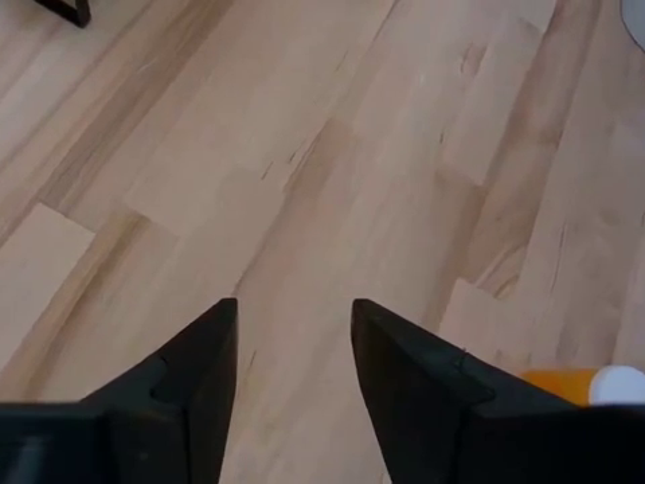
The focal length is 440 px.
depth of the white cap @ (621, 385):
9.9 inches
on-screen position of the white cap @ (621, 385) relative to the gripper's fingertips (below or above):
below
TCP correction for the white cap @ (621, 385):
right: 7.9 inches / down: 4.2 inches
